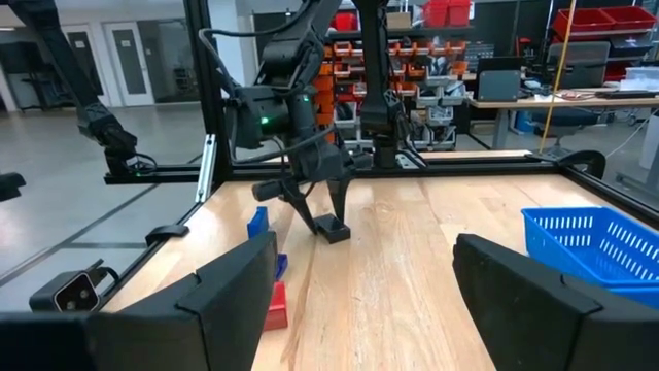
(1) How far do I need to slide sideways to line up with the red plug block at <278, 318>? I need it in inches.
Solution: 2.5 in to the left, roughly.
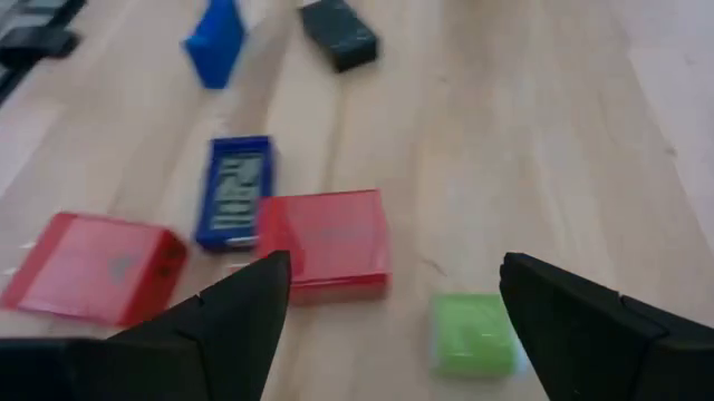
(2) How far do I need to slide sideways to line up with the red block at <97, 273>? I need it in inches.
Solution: 4.7 in to the left, roughly.
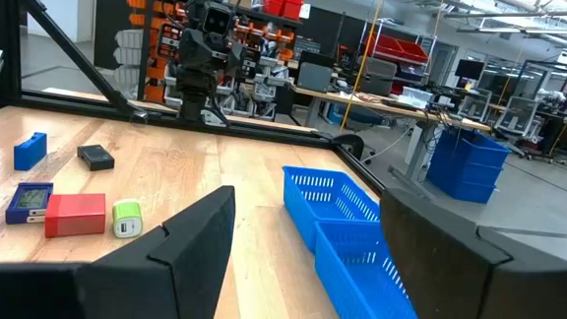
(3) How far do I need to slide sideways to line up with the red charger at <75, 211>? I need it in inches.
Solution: 8.8 in to the left, roughly.
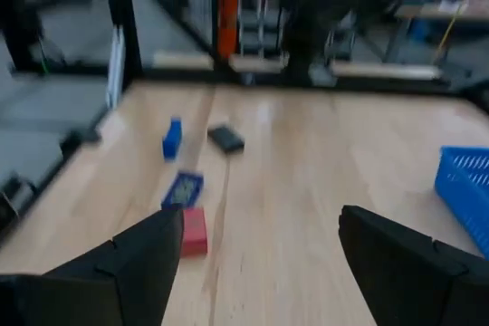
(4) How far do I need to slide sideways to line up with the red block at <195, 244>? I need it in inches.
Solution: 1.9 in to the left, roughly.
